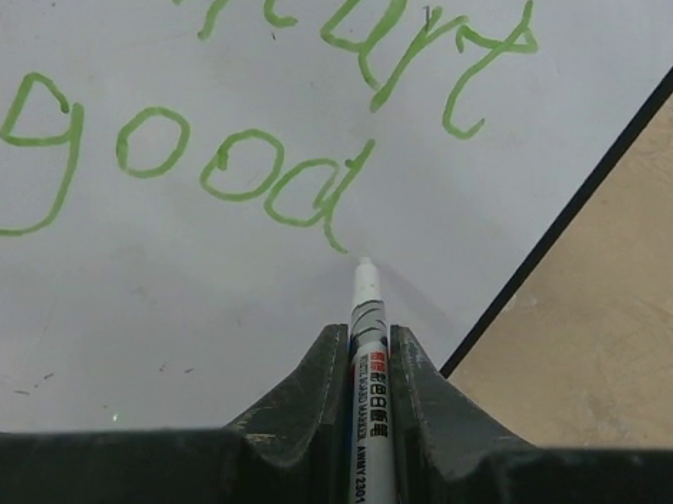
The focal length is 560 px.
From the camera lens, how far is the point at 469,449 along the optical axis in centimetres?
7.2

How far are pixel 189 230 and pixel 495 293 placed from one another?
4.64 inches

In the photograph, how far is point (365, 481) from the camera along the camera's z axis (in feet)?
0.313

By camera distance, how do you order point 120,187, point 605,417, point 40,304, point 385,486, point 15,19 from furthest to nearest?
point 605,417 → point 40,304 → point 120,187 → point 15,19 → point 385,486

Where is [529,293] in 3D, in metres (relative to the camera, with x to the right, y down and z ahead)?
(0.114, 0.024, 0.324)

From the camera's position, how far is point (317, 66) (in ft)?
0.533

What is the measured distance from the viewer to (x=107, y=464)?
1.31 inches

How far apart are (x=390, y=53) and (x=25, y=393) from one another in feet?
0.649

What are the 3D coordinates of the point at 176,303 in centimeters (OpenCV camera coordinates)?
(-5.9, 1.9, 21.2)

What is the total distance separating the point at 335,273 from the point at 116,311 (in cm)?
8.2

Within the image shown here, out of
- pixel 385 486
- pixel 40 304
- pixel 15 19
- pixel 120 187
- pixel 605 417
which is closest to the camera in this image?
pixel 385 486

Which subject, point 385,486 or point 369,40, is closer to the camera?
point 385,486

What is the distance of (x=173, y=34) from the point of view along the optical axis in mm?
156

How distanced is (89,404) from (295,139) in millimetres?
151

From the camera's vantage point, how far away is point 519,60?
0.164 metres

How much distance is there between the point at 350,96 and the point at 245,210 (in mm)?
52

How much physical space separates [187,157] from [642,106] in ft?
0.476

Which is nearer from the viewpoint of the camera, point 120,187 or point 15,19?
point 15,19

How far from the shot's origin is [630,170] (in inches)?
13.25

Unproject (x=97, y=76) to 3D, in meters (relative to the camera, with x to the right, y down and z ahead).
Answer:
(-0.066, -0.049, 0.162)

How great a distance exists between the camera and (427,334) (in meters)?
0.230

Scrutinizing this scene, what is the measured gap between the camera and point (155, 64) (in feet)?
0.526

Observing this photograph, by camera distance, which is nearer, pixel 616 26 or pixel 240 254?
pixel 616 26
